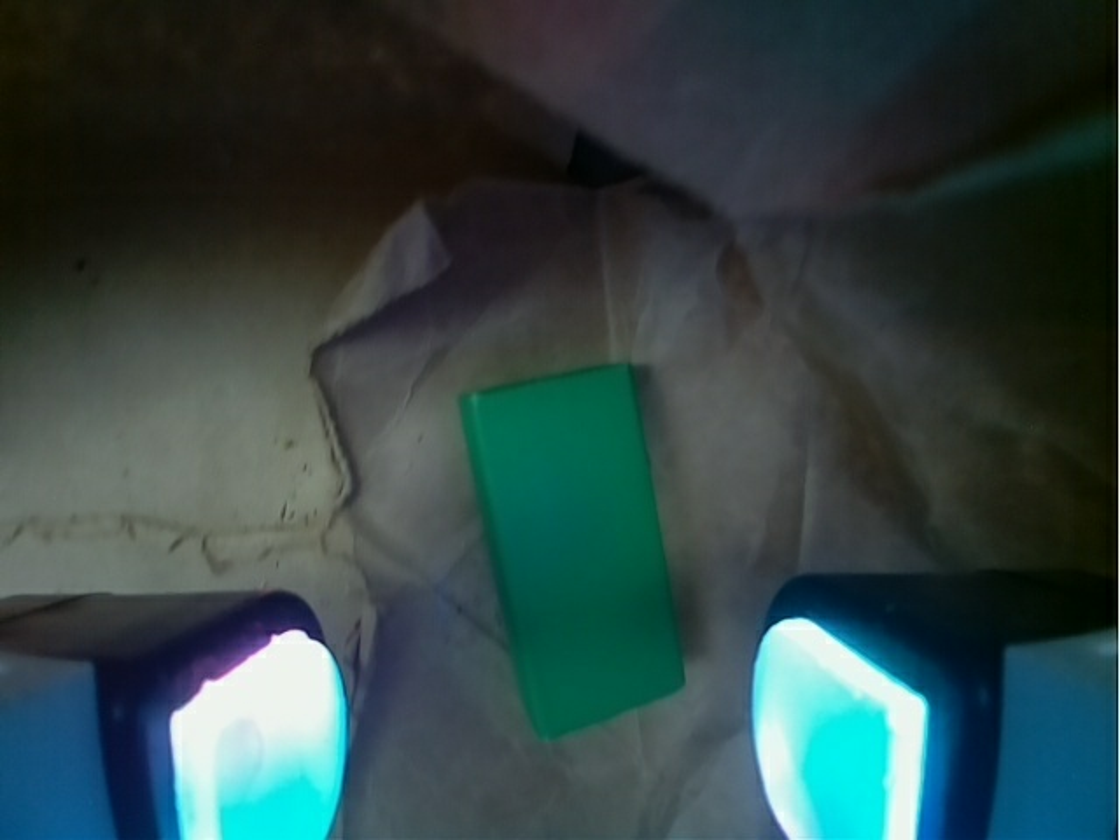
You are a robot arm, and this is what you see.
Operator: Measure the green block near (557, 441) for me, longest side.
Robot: 60 millimeters
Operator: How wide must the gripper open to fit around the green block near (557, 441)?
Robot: 30 millimeters
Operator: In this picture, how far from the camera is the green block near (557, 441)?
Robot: 98 millimeters
